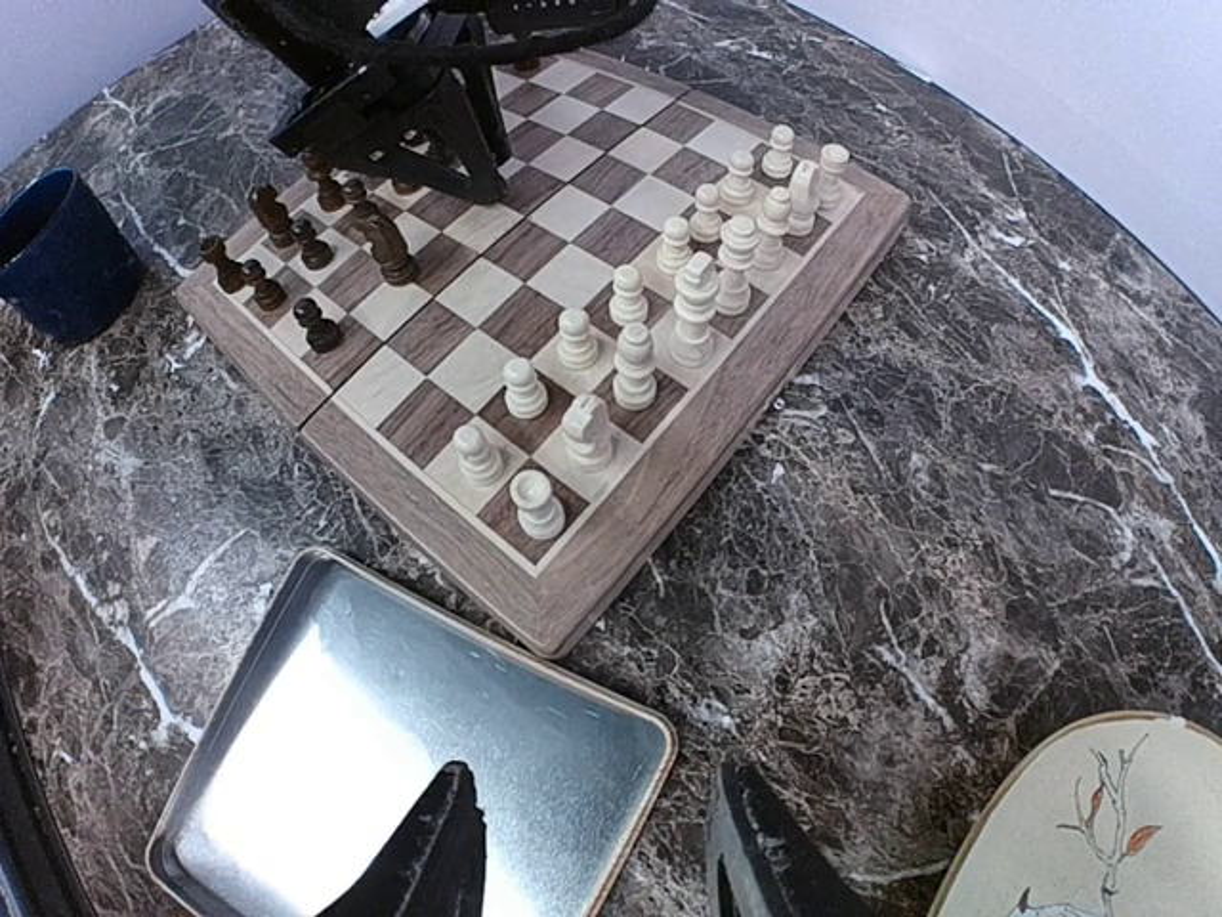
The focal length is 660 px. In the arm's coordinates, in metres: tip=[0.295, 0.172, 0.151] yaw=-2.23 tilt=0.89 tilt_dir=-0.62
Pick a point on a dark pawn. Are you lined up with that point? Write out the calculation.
Dark pawn: at (325, 335)
Spot straight below the gripper: (612, 770)
Error right in the picture: about -0.124 m
Error up in the picture: about 0.173 m
Picture right, in the arm's axes = (cos(yaw), sin(yaw)) = (cos(-2.23), sin(-2.23)) = (-0.612, -0.790)
Picture up, in the arm's axes = (-sin(yaw), cos(yaw)) = (0.790, -0.612)
Move = error right * picture right + error up * picture up = -0.124 * (-0.612, -0.790) + 0.173 * (0.790, -0.612) = (0.213, -0.008) m
Goal = tip + move = (0.295, 0.172) + (0.213, -0.008) = (0.508, 0.164) m
Distance to move = sqrt(0.213^2 + (-0.008)^2) = 0.213 m
Lined up (within 0.02 m)? 0.213 >= 0.02, so no
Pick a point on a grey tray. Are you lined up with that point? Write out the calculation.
Grey tray: at (363, 688)
Spot straight below the gripper: (612, 770)
Error right in the picture: about -0.098 m
Error up in the picture: about 0.028 m
Picture right, in the arm's axes = (cos(yaw), sin(yaw)) = (cos(-2.23), sin(-2.23)) = (-0.612, -0.790)
Picture up, in the arm's axes = (-sin(yaw), cos(yaw)) = (0.790, -0.612)
Move = error right * picture right + error up * picture up = -0.098 * (-0.612, -0.790) + 0.028 * (0.790, -0.612) = (0.082, 0.060) m
Goal = tip + move = (0.295, 0.172) + (0.082, 0.060) = (0.377, 0.232) m
Distance to move = sqrt(0.082^2 + 0.060^2) = 0.102 m
Lined up (within 0.02 m)? 0.102 >= 0.02, so no
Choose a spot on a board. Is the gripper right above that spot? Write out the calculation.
Board: at (617, 144)
Spot straight below the gripper: (612, 770)
Error right in the picture: about 0.007 m
Error up in the picture: about 0.298 m
Picture right, in the arm's axes = (cos(yaw), sin(yaw)) = (cos(-2.23), sin(-2.23)) = (-0.612, -0.790)
Picture up, in the arm's axes = (-sin(yaw), cos(yaw)) = (0.790, -0.612)
Move = error right * picture right + error up * picture up = 0.007 * (-0.612, -0.790) + 0.298 * (0.790, -0.612) = (0.231, -0.188) m
Goal = tip + move = (0.295, 0.172) + (0.231, -0.188) = (0.526, -0.016) m
Distance to move = sqrt(0.231^2 + (-0.188)^2) = 0.298 m
Lined up (within 0.02 m)? 0.298 >= 0.02, so no
